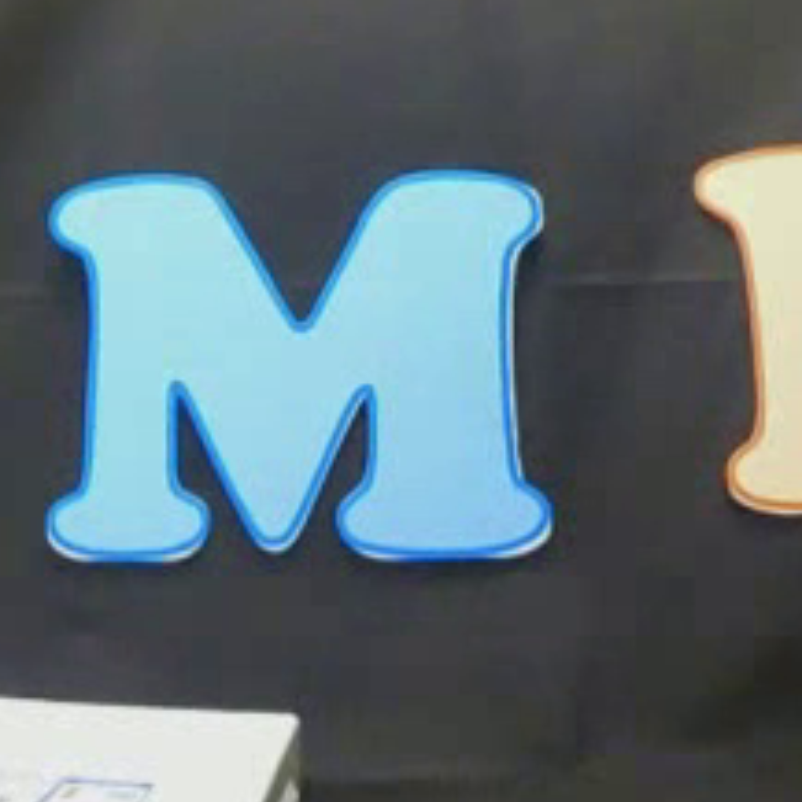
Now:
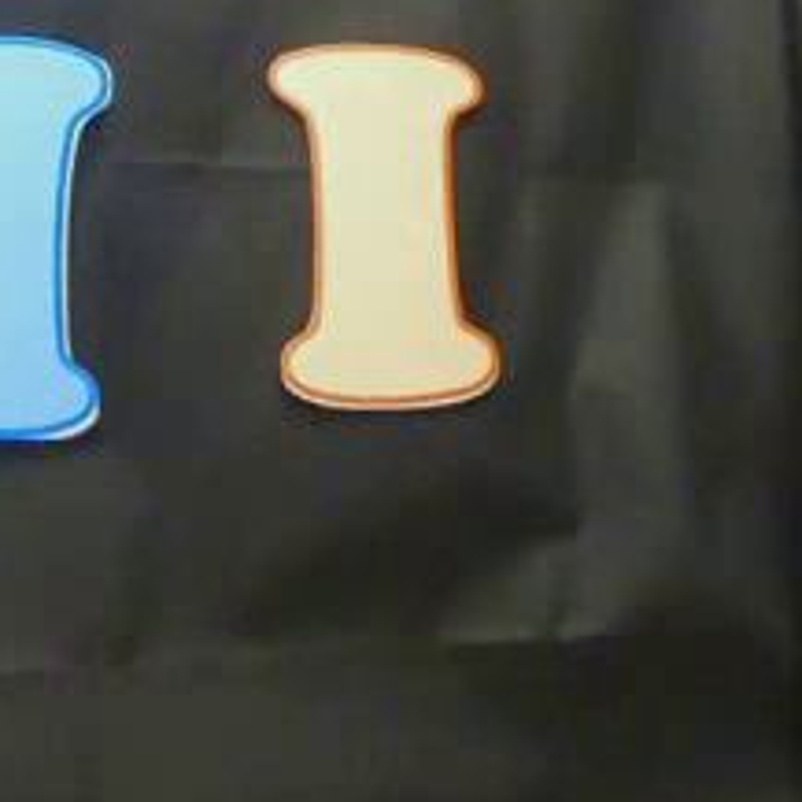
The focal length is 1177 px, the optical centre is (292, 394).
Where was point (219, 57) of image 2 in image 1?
[644, 174]
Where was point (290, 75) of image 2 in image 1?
[714, 185]
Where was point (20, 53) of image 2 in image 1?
[452, 186]
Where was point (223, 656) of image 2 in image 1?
[677, 761]
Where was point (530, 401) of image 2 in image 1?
out of view
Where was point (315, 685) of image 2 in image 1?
[766, 789]
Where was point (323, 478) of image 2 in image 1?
[770, 583]
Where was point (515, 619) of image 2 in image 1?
out of view
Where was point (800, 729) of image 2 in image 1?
out of view
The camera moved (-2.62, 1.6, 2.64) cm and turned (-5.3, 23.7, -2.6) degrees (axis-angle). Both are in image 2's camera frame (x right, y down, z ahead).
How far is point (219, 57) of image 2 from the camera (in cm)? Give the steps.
Same point in image 1: (644, 174)
Lens distortion: too large to triangulate
Depth by eye ≈ 80.2 cm
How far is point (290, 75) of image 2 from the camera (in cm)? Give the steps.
Same point in image 1: (714, 185)
Lens distortion: too large to triangulate
Depth by eye ≈ 81.9 cm
